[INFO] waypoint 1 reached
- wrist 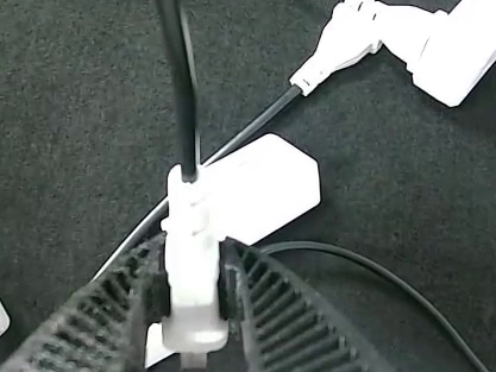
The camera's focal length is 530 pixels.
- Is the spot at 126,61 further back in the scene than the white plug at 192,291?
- yes
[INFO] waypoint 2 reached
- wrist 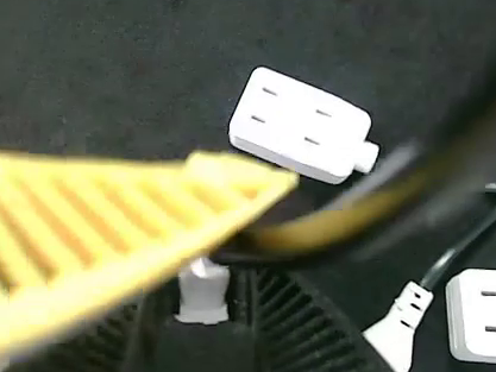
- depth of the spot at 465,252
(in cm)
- about 19.9 centimetres
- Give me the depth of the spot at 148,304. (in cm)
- about 11.1 centimetres
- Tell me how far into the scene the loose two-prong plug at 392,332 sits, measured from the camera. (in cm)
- about 19.4 centimetres
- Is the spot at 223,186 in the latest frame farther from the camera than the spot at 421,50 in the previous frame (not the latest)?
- no
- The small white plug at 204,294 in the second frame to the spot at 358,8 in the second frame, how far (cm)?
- about 14.7 centimetres
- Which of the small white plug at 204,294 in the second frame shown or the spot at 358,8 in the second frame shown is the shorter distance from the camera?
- the small white plug at 204,294 in the second frame shown
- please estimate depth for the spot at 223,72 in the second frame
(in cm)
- about 22.1 centimetres
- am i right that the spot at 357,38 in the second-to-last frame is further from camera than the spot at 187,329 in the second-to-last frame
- yes
